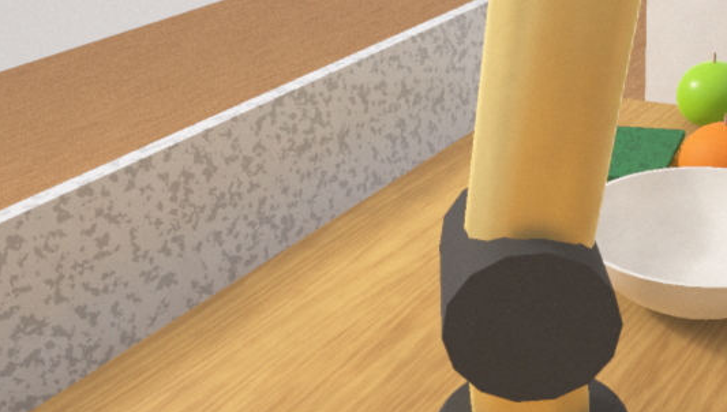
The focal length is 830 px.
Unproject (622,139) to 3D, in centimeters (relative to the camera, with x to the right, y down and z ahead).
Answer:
(23.2, -5.9, 73.5)

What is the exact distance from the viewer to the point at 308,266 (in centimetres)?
68.8

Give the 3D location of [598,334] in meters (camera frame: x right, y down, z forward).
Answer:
(0.102, 0.056, 0.356)

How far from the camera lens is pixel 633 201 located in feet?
2.067

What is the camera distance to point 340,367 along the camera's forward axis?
55.6cm

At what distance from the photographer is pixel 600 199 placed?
1.175 ft

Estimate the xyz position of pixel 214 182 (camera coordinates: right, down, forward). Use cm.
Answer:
(-12.8, -2.0, 73.5)

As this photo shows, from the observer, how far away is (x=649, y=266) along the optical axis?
0.603 m

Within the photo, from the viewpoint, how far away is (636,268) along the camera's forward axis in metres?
0.602

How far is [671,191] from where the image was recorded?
0.632 meters

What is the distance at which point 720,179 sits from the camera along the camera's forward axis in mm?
619

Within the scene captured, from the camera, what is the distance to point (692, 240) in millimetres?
619
